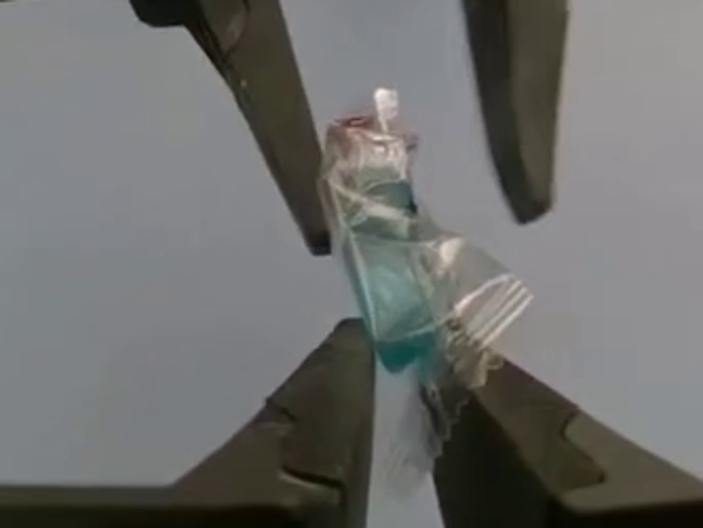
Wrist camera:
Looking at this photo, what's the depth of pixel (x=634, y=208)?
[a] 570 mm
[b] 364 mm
[b] 364 mm
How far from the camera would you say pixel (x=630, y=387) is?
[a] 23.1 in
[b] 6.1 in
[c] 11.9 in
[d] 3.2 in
[c] 11.9 in
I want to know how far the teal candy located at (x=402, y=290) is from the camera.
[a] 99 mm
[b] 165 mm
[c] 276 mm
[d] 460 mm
[a] 99 mm
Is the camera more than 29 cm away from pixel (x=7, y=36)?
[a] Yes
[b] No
[a] Yes
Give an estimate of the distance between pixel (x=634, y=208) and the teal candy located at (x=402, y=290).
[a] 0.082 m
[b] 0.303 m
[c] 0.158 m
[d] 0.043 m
[b] 0.303 m
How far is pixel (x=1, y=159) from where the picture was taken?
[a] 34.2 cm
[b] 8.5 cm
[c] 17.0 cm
[a] 34.2 cm
